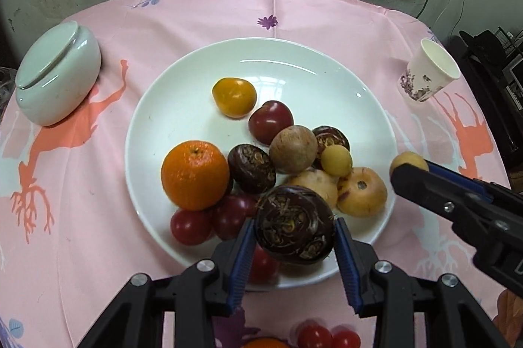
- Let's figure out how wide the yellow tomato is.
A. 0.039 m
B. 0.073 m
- A. 0.039 m
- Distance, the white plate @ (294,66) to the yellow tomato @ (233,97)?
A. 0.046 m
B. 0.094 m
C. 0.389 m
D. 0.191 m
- B. 0.094 m
